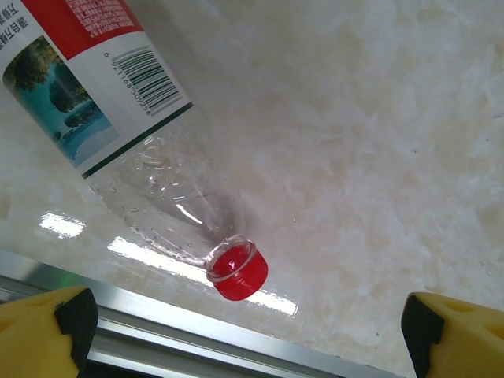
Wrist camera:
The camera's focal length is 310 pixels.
<question>Is the rail seen at column 158, row 326 or the red cap seen at column 238, row 272 nearer my end effector?</question>
<answer>the red cap</answer>
